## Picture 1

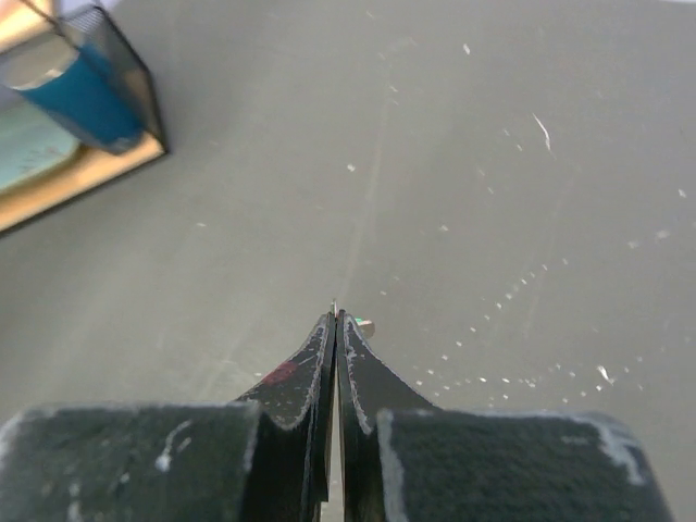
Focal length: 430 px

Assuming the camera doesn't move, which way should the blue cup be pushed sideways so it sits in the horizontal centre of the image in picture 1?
Right
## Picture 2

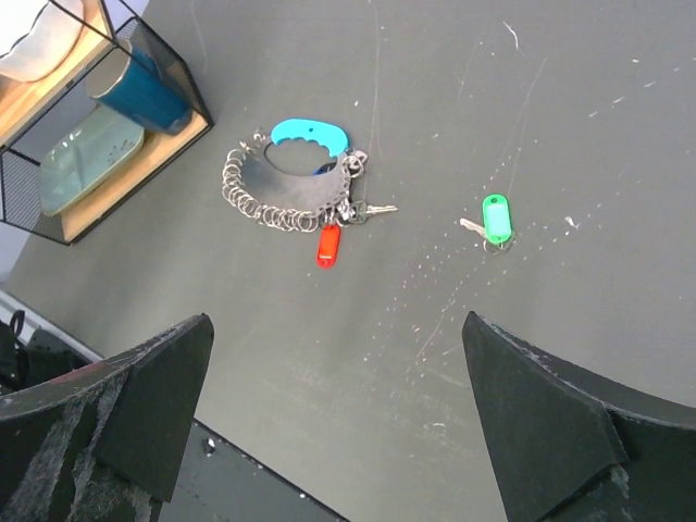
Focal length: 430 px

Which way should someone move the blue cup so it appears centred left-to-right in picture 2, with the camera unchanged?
Right
